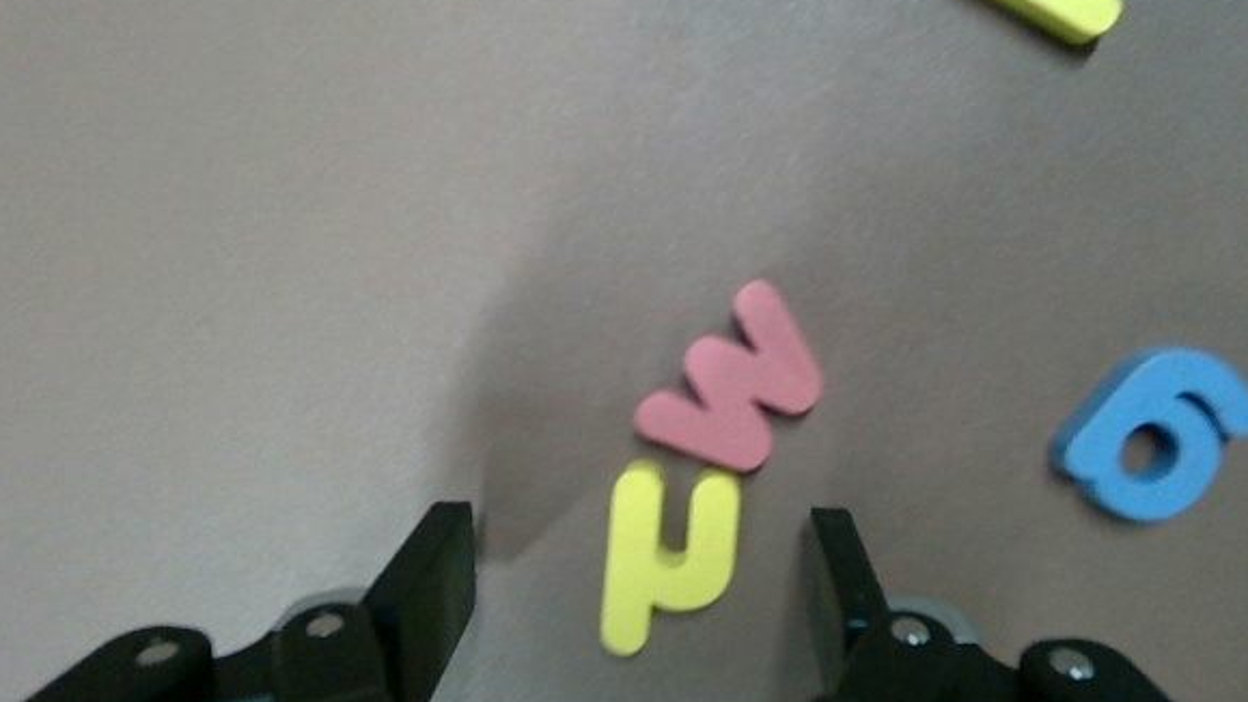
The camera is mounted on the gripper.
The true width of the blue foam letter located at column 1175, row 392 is three centimetres.
